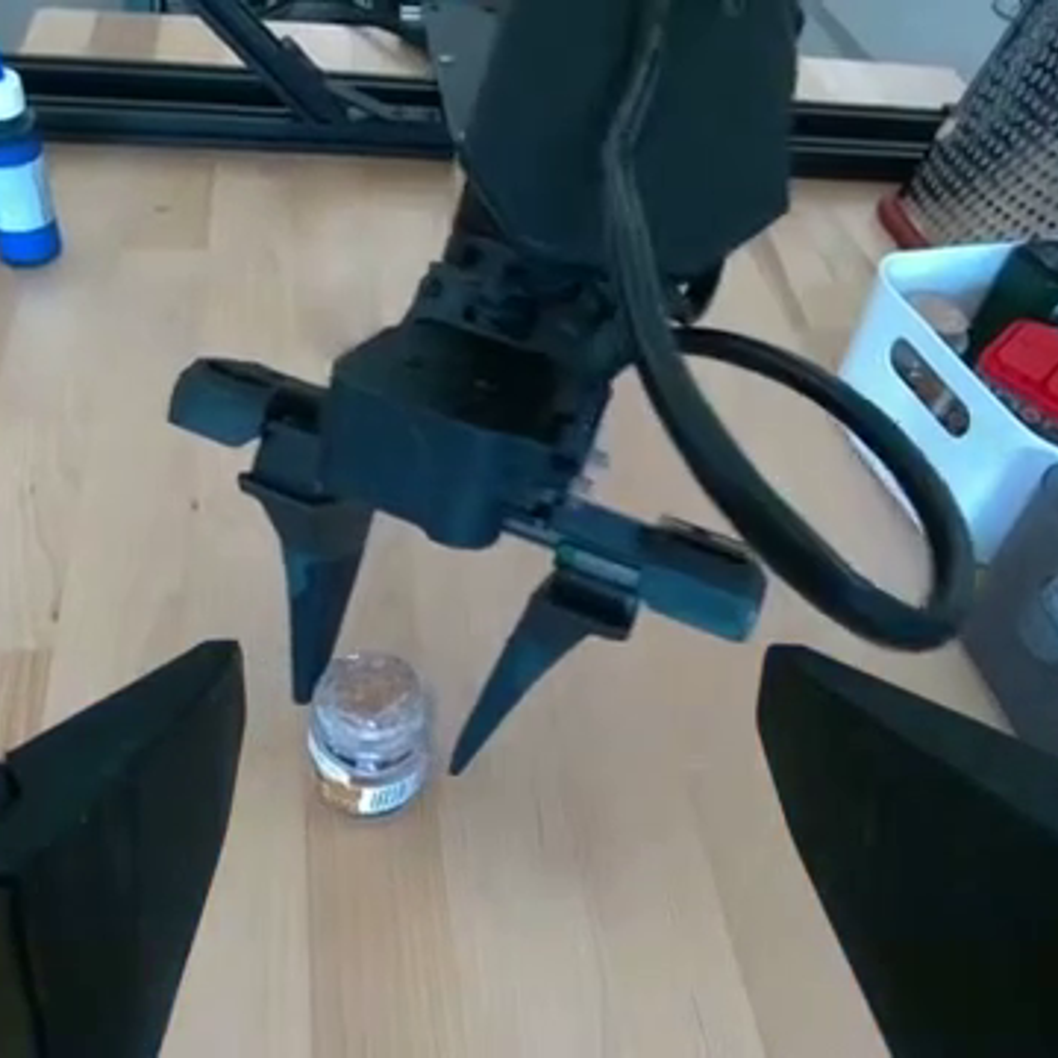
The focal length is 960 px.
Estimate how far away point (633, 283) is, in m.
0.160
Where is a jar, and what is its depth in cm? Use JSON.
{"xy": [365, 730], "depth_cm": 29.5}
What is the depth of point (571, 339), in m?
0.253
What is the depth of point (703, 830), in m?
0.344
